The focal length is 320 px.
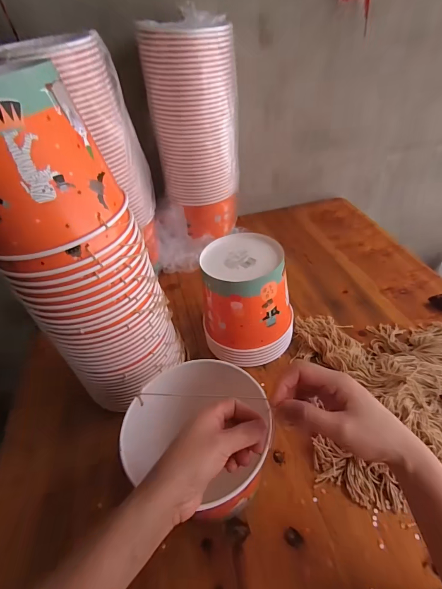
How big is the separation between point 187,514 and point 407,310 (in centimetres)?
53.4

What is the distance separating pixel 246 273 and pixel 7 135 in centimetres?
30.3

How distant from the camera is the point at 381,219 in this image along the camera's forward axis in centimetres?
107.5

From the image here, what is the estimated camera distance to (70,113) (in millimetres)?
316

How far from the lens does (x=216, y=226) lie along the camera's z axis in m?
0.795

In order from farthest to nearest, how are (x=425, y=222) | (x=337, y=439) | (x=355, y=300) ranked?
(x=425, y=222) > (x=355, y=300) > (x=337, y=439)

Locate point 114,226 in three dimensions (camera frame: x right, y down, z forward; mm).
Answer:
(-113, -71, 361)

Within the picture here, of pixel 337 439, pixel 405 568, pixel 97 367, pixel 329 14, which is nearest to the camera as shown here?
pixel 337 439

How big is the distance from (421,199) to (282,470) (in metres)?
1.040

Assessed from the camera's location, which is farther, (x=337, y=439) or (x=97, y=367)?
(x=97, y=367)

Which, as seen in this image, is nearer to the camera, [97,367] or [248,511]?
[248,511]

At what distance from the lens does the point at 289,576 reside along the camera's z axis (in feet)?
1.097

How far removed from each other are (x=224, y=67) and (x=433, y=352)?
60.6 centimetres

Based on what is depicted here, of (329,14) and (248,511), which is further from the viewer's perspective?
(329,14)

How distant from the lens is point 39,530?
0.395 meters

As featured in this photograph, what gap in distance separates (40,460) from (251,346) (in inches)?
13.43

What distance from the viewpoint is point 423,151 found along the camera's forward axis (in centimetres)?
94.2

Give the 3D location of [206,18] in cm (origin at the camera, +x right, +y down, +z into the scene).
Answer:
(-2.0, -46.7, 57.8)

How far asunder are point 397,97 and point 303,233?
0.430m

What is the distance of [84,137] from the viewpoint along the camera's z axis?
0.330 m

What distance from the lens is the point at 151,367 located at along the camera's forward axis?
47.7 centimetres

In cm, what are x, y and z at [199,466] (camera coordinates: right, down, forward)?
(-1.7, 14.7, 26.6)

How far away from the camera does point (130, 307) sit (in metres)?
0.407
